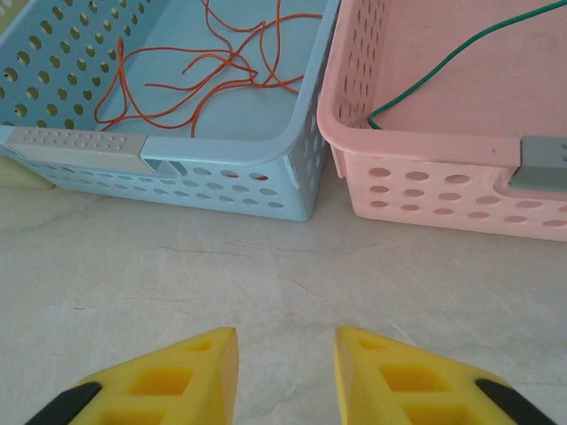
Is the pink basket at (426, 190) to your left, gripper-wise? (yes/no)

No

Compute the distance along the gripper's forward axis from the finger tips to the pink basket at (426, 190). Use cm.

6.8

